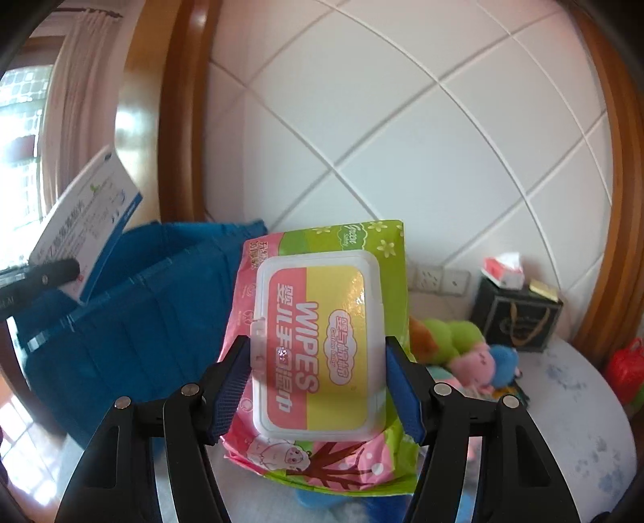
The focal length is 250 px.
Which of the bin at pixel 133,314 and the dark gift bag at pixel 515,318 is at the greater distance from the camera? dark gift bag
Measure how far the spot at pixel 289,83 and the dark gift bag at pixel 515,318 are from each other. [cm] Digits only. 96.7
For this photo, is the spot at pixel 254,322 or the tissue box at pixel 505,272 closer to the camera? spot at pixel 254,322
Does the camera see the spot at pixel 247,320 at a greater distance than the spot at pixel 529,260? No
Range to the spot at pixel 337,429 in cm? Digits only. 8.9
